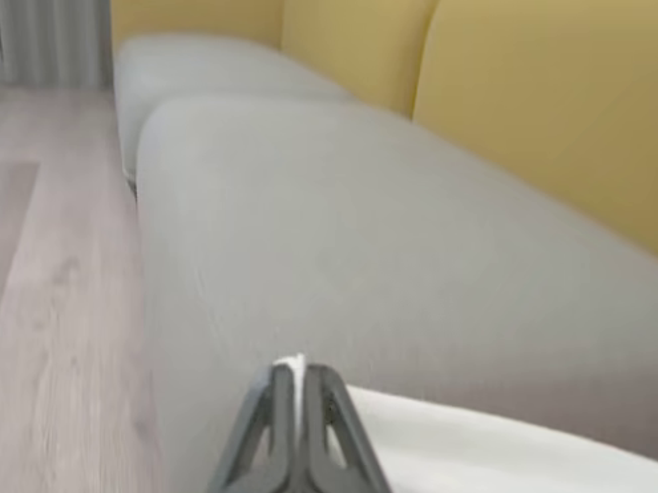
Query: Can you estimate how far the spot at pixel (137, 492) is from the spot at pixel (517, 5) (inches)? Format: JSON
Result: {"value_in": 39}
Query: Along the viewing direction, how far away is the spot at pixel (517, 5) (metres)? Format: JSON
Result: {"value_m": 1.17}
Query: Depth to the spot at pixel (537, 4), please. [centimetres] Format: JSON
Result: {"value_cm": 113}
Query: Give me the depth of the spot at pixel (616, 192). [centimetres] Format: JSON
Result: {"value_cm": 91}
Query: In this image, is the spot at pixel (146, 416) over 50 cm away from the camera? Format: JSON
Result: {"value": true}
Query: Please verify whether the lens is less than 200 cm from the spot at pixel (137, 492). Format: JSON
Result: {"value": true}
